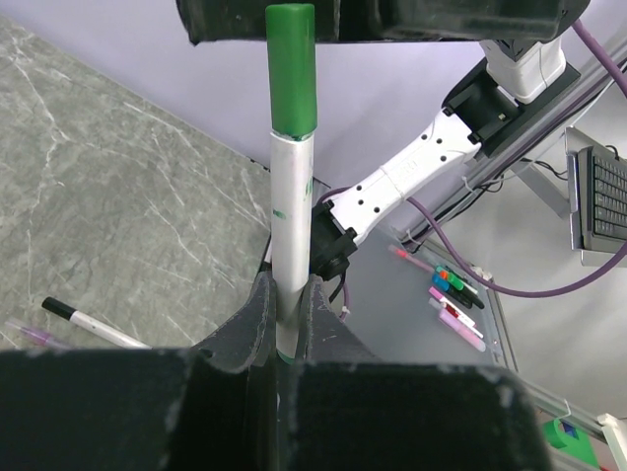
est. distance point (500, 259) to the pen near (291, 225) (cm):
101.0
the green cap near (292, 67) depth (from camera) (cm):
9.2
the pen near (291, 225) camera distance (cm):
11.6
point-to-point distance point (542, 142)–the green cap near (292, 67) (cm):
70.8
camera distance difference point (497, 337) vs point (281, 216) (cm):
69.2
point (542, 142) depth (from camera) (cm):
66.2
